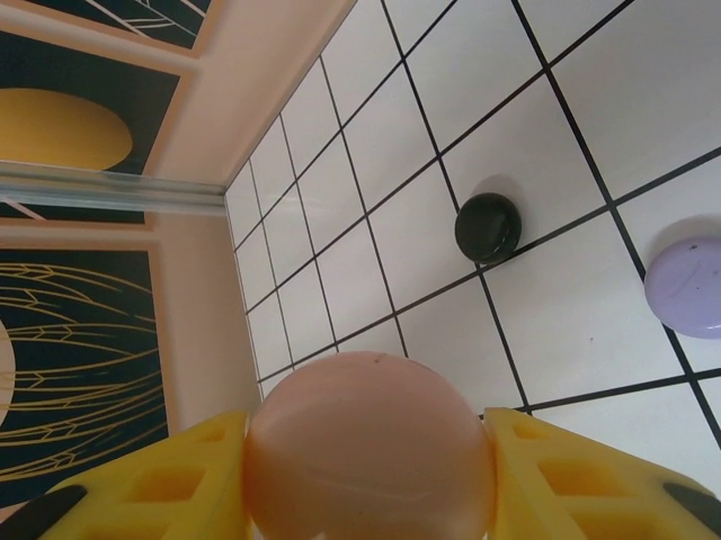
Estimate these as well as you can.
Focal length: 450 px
* **required jaw opening for the closed black case @ (488, 228) (millimeters):** 46
* **the closed lavender case @ (690, 285) z distance from camera (millimeters):** 209
* **distance between the closed black case @ (488, 228) and the closed lavender case @ (690, 285) (millimeters):** 120
